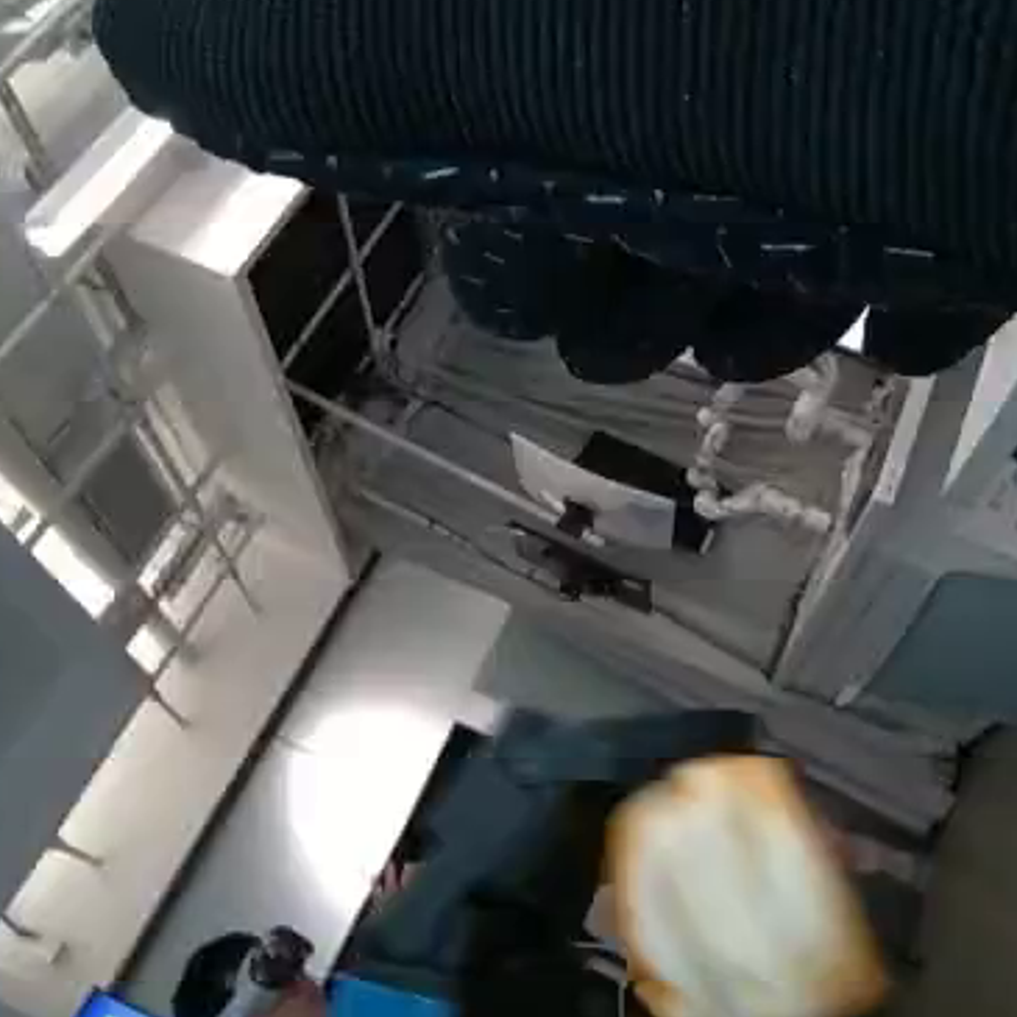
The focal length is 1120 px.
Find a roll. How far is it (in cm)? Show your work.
Position in the image: (739, 909)
Edge pixels: (623, 955), (845, 866)
Span in pixels = √((845 - 623)² + (955 - 866)²) = 239 px
Actual span ≈ 4.1 cm
Distance = focal length · actual span / span in pixels = 1120 · 4.1 / 239 = 19.2 cm
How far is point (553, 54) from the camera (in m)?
0.08
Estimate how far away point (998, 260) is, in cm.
7.2
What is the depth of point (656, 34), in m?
0.07
